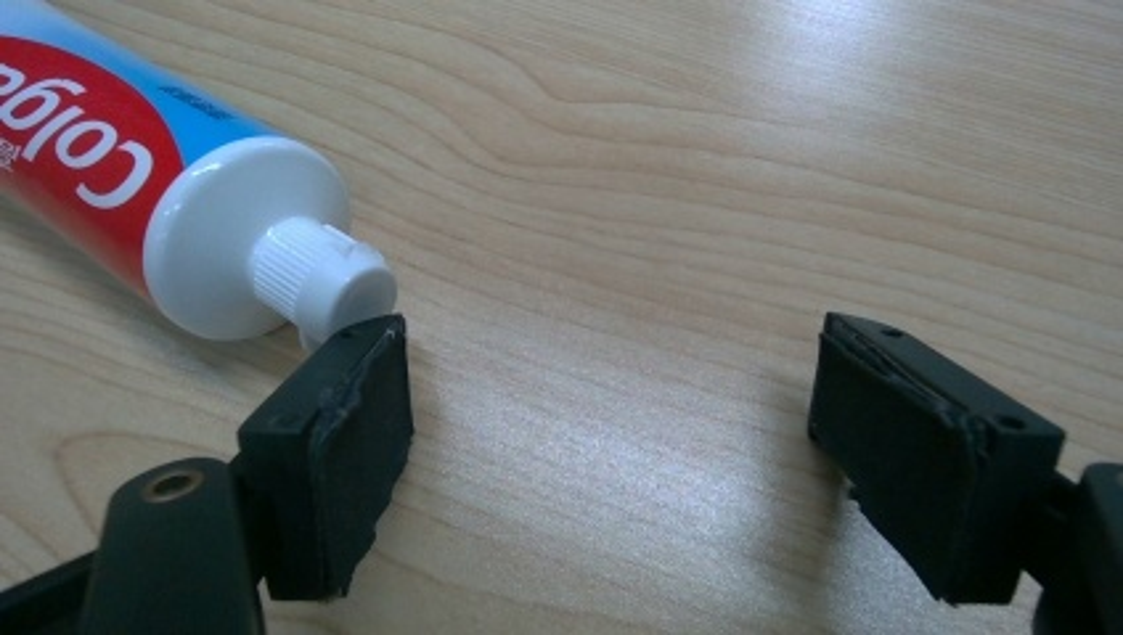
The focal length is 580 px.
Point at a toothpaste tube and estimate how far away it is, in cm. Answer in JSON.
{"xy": [199, 202], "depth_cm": 8.7}
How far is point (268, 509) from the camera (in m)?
0.06
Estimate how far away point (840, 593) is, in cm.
9.4
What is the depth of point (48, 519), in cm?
10.0
